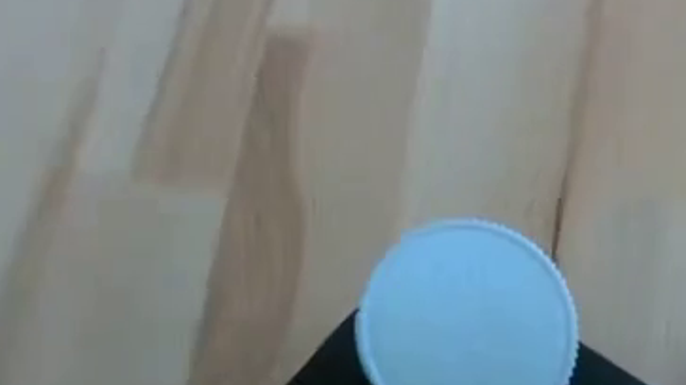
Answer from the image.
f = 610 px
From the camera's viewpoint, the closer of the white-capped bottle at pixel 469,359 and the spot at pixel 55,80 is the white-capped bottle at pixel 469,359.
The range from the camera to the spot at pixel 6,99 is 17.8 cm.
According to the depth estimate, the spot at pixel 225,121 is 16.5 cm from the camera.
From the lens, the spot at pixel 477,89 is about 15.7 cm away.
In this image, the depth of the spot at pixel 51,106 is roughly 17.5 cm.
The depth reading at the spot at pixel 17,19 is 18.6 cm.
